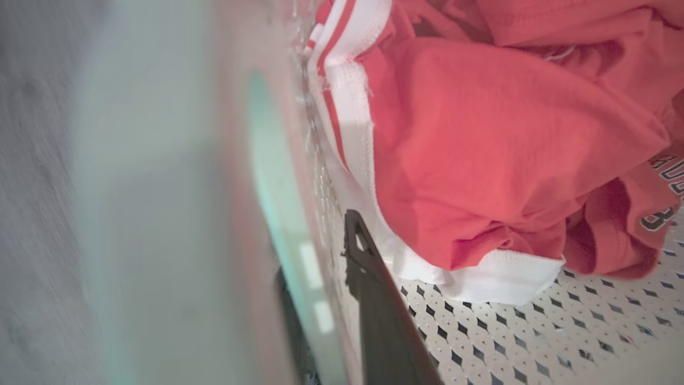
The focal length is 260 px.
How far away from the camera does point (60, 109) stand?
0.338 meters

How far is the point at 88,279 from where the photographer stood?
1.250 ft

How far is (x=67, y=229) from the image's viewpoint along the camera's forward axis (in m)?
0.367

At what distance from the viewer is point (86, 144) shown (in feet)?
1.141

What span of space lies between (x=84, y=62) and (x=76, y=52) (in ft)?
0.053

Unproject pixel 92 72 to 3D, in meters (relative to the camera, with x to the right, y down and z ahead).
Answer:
(-0.327, -0.149, 0.327)

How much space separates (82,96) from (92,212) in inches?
6.39

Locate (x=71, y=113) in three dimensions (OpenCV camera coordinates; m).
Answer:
(-0.371, -0.099, 0.340)

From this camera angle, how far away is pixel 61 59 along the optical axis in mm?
327

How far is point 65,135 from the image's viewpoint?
13.58 inches

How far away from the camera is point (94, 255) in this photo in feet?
1.228

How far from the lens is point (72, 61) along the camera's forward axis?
32.8 cm

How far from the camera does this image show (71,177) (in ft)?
1.165

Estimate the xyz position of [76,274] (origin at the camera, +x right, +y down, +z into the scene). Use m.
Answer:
(-0.405, 0.136, 0.379)
